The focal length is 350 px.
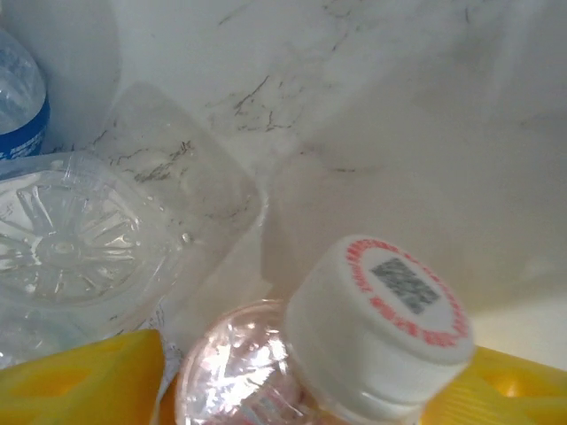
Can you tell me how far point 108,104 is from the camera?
4.42 inches

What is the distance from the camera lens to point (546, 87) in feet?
0.213

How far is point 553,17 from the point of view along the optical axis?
61 millimetres

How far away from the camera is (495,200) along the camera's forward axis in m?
0.075

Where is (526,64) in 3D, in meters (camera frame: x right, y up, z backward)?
(0.046, 0.028, -0.065)

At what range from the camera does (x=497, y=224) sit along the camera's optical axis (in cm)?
7.7

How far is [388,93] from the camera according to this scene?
7.7cm

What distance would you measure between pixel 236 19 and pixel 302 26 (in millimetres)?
17

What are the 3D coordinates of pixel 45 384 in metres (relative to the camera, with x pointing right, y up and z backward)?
(-0.048, -0.034, -0.070)

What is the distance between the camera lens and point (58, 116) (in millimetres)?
124

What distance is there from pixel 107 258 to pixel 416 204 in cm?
8.6

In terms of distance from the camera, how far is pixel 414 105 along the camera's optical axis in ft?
0.247

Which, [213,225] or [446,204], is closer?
[446,204]

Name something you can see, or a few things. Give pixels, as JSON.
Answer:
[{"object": "white cap", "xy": [361, 332]}]

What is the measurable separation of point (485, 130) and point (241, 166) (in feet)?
0.199

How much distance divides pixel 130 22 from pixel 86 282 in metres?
0.074

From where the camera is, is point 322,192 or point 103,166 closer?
point 322,192
